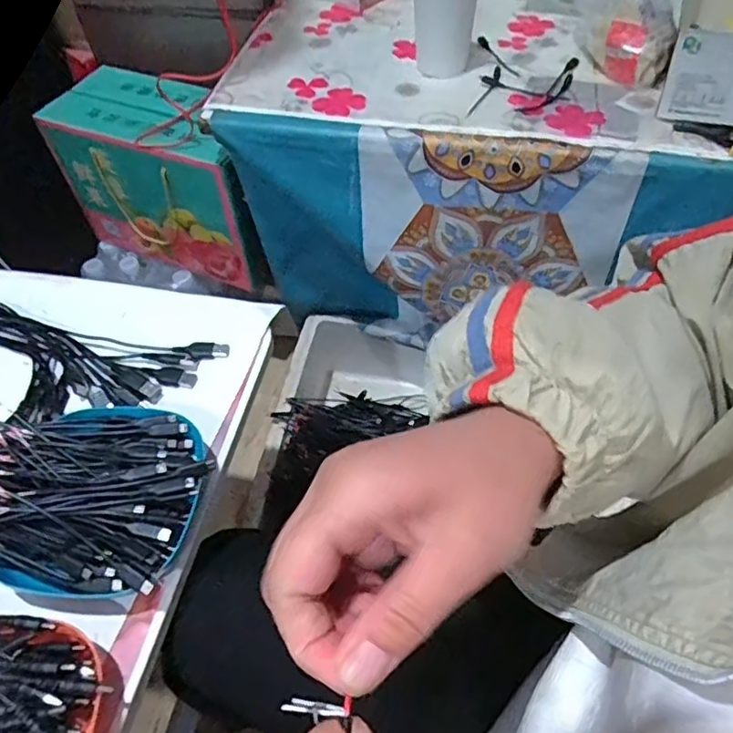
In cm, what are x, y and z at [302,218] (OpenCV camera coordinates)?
(-8.8, -20.3, 82.3)

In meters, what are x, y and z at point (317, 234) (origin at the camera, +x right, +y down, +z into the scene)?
(-0.069, -0.186, 0.846)

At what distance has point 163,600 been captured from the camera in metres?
0.399

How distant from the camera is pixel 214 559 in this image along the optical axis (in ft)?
1.459

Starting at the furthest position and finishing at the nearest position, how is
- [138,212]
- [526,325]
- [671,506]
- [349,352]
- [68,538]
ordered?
[349,352], [138,212], [68,538], [671,506], [526,325]

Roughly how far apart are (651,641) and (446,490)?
0.121m

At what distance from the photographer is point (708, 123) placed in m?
0.657

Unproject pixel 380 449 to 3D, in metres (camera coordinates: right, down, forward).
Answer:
(0.005, 0.030, 0.219)

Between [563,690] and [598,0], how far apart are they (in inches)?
31.40

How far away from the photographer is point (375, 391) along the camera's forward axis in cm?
110.6

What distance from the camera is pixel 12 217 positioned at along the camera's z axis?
3.357ft

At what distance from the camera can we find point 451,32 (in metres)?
0.722

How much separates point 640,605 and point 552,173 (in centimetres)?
54.1

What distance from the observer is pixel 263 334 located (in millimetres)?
535

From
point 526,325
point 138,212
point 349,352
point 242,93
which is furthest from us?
point 349,352

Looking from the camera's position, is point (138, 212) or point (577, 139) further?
point (138, 212)

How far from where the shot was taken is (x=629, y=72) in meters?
0.703

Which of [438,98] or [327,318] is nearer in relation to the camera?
[438,98]

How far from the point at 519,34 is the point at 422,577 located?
0.836 meters

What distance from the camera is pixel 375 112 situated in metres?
0.716

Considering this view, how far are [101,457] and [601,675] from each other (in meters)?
0.341

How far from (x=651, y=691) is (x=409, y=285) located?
65.9 cm

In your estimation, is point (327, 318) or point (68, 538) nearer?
point (68, 538)
